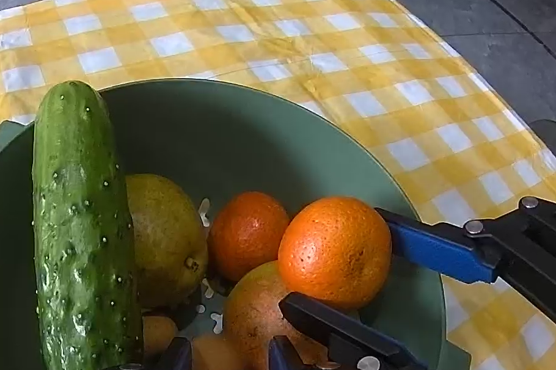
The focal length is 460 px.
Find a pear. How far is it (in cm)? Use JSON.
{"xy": [166, 247], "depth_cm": 18.8}
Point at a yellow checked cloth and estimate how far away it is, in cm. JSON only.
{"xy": [294, 15], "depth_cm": 41.0}
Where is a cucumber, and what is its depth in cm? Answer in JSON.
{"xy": [84, 235], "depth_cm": 14.6}
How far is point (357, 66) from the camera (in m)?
0.380
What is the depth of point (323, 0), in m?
0.437
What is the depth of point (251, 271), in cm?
20.3
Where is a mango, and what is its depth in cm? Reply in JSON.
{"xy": [264, 314], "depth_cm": 18.4}
